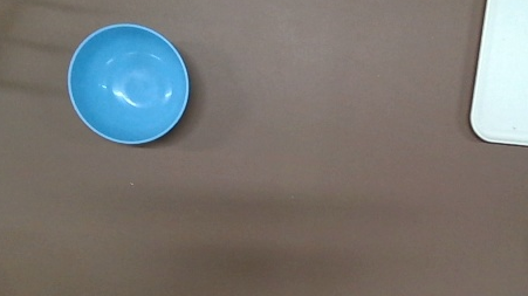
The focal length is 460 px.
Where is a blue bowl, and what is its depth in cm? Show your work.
Position in the image: (129, 83)
Edges: (68, 83), (189, 83)
Apparent size = 189 − 68 = 121 px
Real size ≈ 13.5 cm
Depth = focal length × real size ÷ apparent size = 460 × 13.5 ÷ 121 = 51.3 cm
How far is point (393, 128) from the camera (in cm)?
59.6
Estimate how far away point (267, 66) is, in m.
0.573
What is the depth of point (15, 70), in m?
0.552
